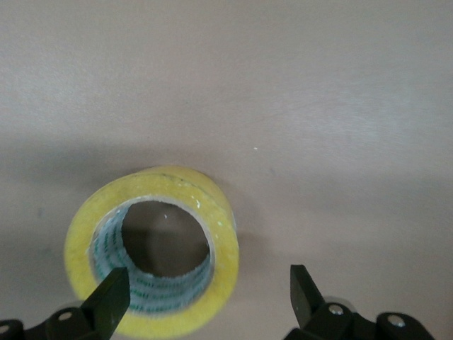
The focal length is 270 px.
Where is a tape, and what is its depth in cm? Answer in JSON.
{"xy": [168, 307], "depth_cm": 17.4}
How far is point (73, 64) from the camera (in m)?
0.198
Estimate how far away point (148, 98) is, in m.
0.201
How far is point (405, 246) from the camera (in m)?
0.215
